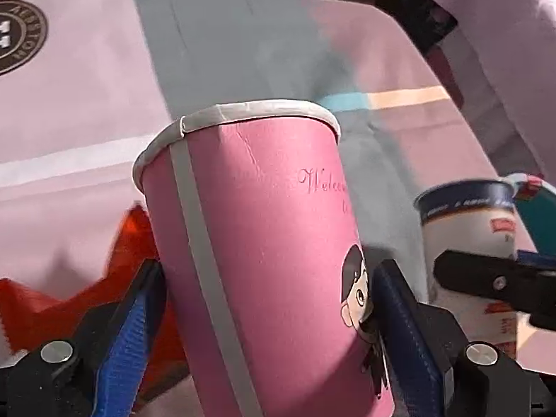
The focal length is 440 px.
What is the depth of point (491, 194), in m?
0.194
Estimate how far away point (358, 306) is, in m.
0.098
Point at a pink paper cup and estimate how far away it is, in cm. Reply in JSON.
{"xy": [245, 191], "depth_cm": 9.7}
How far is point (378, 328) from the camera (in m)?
0.102
